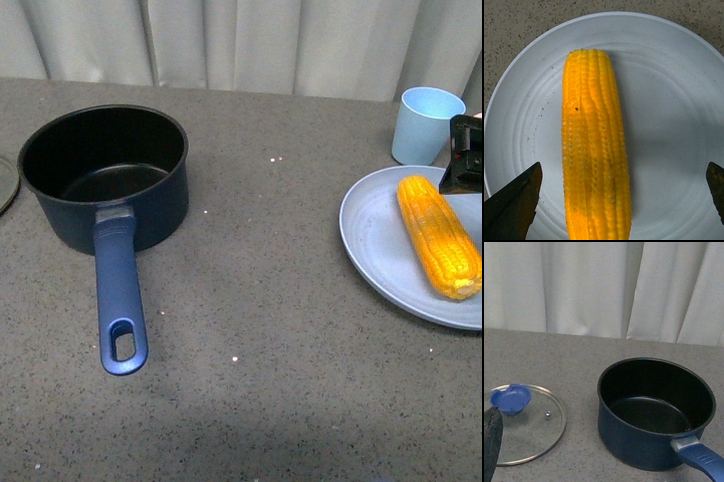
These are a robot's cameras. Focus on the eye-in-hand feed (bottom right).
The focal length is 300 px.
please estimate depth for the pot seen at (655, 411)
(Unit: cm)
50.9
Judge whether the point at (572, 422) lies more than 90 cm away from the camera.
nope
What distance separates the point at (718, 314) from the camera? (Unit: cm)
68.1
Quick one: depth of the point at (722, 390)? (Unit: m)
0.590
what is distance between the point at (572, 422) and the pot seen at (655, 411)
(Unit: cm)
14.3
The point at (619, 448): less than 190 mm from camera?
nope
